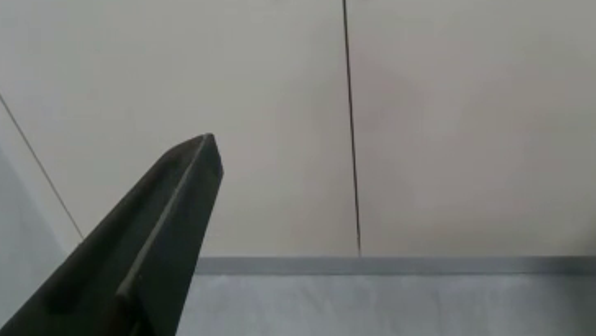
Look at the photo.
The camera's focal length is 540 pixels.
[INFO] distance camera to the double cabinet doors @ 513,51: 0.522 m
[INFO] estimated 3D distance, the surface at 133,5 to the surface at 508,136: 0.432 m
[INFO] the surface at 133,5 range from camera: 0.552 m
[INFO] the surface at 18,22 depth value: 0.582 m
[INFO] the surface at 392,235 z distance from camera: 0.726 m
